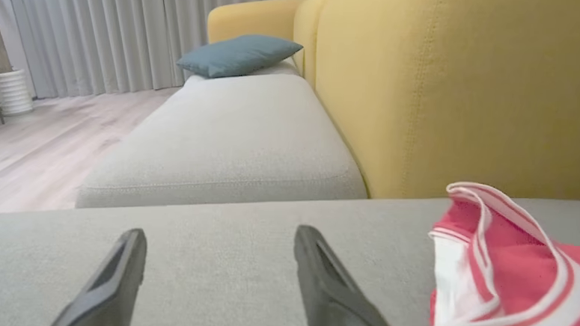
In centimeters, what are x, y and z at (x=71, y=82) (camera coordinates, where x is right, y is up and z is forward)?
(-227.7, 87.1, 363.5)

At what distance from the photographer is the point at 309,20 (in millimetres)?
1764

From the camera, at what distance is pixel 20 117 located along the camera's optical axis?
9.440 feet

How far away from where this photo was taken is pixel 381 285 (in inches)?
12.36

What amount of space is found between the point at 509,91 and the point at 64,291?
587 mm

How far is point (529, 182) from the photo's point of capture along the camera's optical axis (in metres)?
0.602

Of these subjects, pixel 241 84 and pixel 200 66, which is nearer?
pixel 241 84

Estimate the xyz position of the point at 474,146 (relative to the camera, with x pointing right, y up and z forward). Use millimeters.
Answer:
(255, 19, 579)

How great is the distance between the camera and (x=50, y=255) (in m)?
0.352

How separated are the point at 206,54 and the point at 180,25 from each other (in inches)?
81.44

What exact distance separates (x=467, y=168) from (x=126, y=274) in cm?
58.9

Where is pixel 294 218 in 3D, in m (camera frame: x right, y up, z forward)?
(0.005, -0.064, 0.429)

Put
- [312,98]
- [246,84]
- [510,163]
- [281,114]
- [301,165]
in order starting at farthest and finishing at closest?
[246,84] > [312,98] > [281,114] > [301,165] > [510,163]

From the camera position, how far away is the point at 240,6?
2848 millimetres

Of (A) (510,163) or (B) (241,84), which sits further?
(B) (241,84)

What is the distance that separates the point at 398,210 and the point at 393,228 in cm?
4.8

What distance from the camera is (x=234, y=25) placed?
279.6cm

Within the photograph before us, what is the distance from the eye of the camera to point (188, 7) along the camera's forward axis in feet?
11.563

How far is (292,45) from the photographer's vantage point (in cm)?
181.3

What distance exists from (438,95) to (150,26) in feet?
11.721

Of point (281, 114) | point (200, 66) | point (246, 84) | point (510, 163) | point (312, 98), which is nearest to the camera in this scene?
point (510, 163)

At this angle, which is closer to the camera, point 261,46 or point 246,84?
point 246,84

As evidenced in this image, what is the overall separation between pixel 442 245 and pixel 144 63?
152.00 inches
